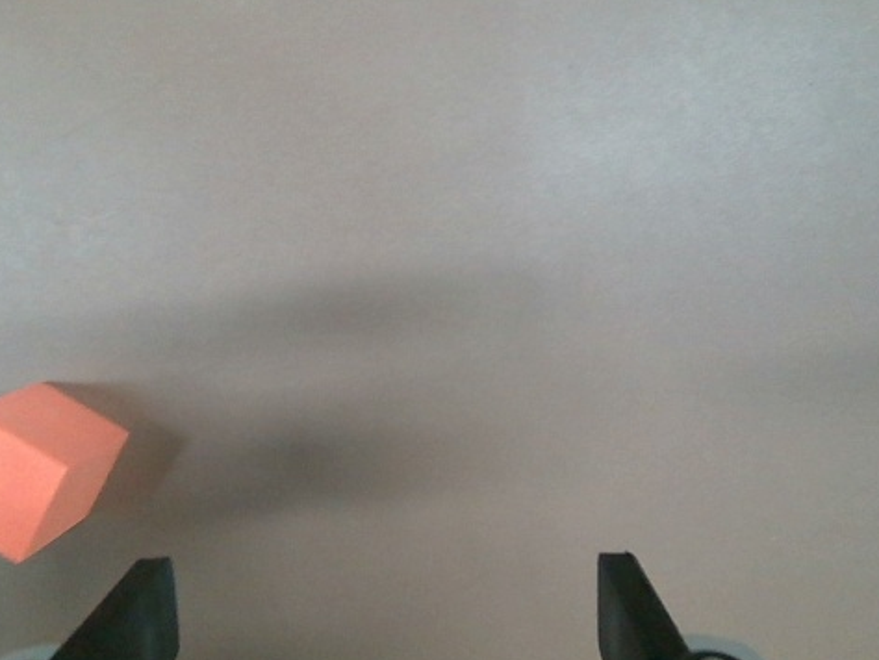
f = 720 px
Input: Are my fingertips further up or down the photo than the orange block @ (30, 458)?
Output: Down
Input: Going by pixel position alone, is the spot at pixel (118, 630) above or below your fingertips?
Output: Below
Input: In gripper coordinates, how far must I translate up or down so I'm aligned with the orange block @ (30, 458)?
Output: Down by 3.8 centimeters
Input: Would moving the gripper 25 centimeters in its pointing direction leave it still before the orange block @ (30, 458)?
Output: No
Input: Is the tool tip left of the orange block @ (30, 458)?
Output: No
